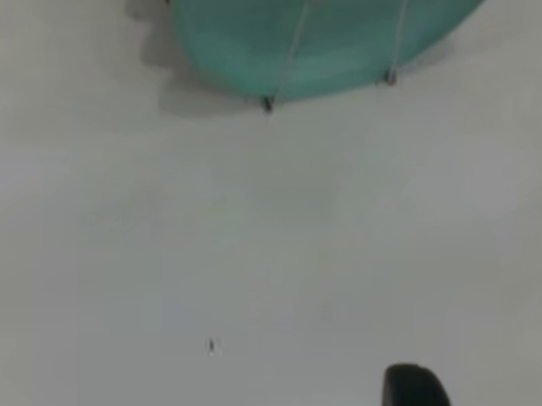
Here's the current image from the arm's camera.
depth of the point at (230, 170)
Answer in inches. Digits only.
17.5

What's the straight distance from the point at (211, 206) over to the point at (395, 236)? Answer in inches. Digits only.
3.9

Could you estimate how far the point at (395, 236) is from the camera? Answer in inches. Digits only.
16.9

Tell me how far into the scene the point at (373, 259) sits, measured from the camera. Answer in inches. Digits only.
16.6

